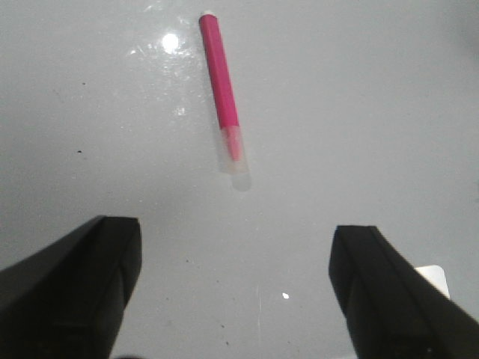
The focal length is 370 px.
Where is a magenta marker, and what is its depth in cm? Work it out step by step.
Position in the image: (223, 96)
Edges: (213, 94), (232, 90)
Apparent span = √((232 - 213)² + (94 - 90)²) = 19 px
Actual span ≈ 1.4 cm
Depth = focal length · actual span / apparent span = 370 · 1.4 / 19 = 27.3 cm
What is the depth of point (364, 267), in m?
0.089
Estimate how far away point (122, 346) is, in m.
0.261
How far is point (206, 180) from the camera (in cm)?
28.3
